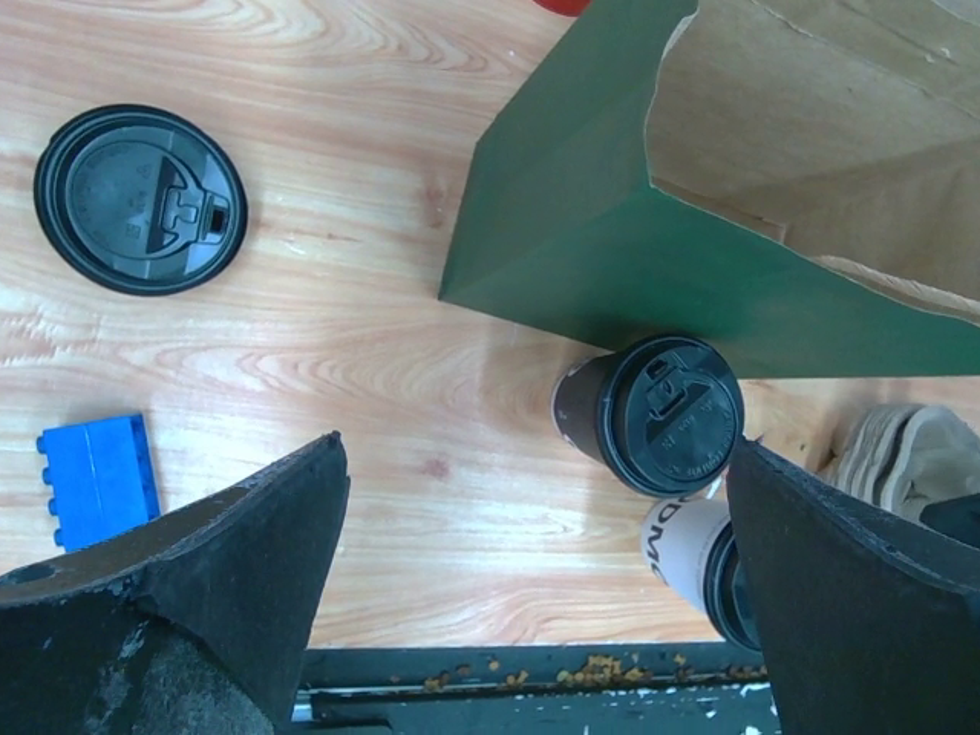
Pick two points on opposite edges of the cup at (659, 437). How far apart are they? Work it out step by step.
Actual size ≈ 8.4 cm
Edge pixels: (627, 349), (681, 496)
Size in pixels = √((681 − 627)² + (496 − 349)²) = 157 px
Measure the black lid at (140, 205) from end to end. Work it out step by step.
Actual size ≈ 9.3 cm
Edge pixels: (140, 106), (140, 294)
Size in pixels = 294 − 106 = 188 px
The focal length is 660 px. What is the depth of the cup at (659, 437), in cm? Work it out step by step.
Depth = focal length × actual size / size in pixels = 660 × 8.4 / 157 = 35.3 cm
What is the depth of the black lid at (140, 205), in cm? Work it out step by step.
Depth = focal length × actual size / size in pixels = 660 × 9.3 / 188 = 32.6 cm
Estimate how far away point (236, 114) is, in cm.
38.3
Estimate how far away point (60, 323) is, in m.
0.353
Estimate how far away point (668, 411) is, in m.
0.354
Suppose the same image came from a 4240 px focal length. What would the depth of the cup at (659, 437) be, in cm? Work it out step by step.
Depth = focal length × actual size / size in pixels = 4240 × 8.4 / 157 = 226.9 cm
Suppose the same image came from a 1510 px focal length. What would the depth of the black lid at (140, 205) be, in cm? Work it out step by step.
Depth = focal length × actual size / size in pixels = 1510 × 9.3 / 188 = 74.7 cm
